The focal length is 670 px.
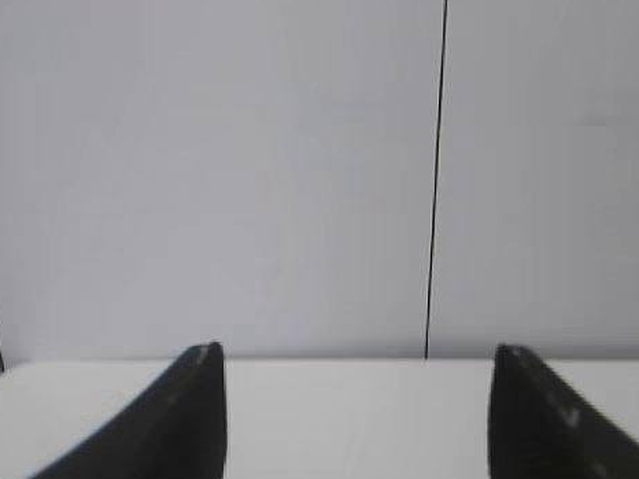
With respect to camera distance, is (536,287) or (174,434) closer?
(174,434)

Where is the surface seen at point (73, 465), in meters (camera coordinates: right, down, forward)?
(-0.029, 0.026, 0.081)

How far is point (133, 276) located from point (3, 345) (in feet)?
0.465

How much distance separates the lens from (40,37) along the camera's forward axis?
533 millimetres

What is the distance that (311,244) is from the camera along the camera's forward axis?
1.957 feet

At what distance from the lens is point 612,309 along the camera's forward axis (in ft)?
2.016

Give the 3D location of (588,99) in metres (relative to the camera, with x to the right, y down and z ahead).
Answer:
(0.220, -0.114, 0.542)

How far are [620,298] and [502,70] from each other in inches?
9.44

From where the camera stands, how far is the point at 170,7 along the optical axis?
52.0 centimetres

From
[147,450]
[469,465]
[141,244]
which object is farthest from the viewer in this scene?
[141,244]

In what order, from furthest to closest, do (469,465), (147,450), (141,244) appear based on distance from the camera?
1. (141,244)
2. (469,465)
3. (147,450)

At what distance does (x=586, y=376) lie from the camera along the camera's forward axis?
0.617m

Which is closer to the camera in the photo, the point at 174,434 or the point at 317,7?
the point at 174,434

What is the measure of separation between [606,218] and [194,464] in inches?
21.76

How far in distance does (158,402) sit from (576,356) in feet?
1.991

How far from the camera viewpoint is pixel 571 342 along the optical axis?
62.9 cm

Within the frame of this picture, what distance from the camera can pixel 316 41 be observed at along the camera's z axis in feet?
1.730

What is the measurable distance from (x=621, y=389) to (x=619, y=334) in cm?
5.2

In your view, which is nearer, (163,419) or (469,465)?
(163,419)

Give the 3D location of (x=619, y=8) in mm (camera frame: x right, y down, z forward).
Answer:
(233, -179, 514)

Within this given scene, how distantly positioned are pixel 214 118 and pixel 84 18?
123mm

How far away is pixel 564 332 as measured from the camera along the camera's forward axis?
62.6 centimetres

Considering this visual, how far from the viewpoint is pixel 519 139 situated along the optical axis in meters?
0.557
